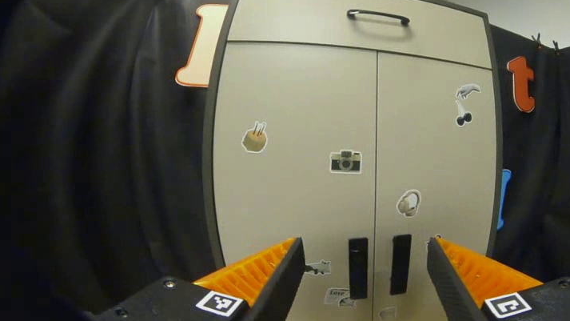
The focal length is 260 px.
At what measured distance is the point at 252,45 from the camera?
1.164 feet

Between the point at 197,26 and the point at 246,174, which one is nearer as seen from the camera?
the point at 246,174

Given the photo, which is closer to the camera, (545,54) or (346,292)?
(346,292)

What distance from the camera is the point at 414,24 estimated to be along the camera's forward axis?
0.340 meters

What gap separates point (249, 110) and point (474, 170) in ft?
1.246

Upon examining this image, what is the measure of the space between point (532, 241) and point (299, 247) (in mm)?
1256

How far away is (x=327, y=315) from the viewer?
36.3 cm

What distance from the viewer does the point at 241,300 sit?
0.086m

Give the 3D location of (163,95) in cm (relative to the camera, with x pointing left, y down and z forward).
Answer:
(38.6, -19.9, 70.4)

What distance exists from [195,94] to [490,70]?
0.744 metres

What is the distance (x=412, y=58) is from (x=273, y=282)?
0.402m

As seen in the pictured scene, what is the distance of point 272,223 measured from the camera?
0.356 meters

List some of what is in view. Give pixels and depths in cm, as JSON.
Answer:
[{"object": "dark bar handle", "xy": [378, 14], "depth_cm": 33.4}, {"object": "pale shoe cabinet", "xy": [305, 109], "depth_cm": 34.8}]

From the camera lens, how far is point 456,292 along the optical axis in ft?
0.258

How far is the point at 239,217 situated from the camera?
0.359 meters

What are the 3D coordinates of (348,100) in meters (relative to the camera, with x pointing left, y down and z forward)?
(-0.089, -0.096, 0.344)

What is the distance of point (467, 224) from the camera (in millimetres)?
349

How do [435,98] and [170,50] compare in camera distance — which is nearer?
[435,98]
